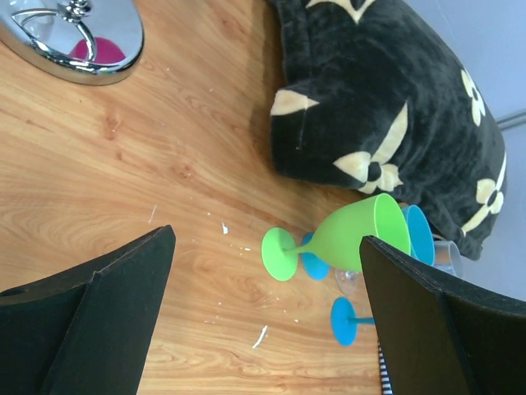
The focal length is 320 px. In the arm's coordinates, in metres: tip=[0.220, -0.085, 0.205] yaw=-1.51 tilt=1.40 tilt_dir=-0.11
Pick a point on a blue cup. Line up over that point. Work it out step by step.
Blue cup: at (422, 246)
Where the gripper would land: (102, 288)
Error right in the image ≈ 0.334 m
Error up in the image ≈ 0.088 m
Image right, in the arm's axes = (cos(yaw), sin(yaw)) = (cos(-1.51), sin(-1.51)) = (0.061, -0.998)
Image up, in the arm's axes = (-sin(yaw), cos(yaw)) = (0.998, 0.061)
Move = error right * image right + error up * image up = 0.334 * (0.061, -0.998) + 0.088 * (0.998, 0.061) = (0.108, -0.328) m
New position = tip + move = (0.220, -0.085) + (0.108, -0.328) = (0.328, -0.413) m
Length of the move = sqrt(0.108^2 + (-0.328)^2) = 0.345 m
Lined up before the move (within 0.02 m)? 0.345 >= 0.02, so no
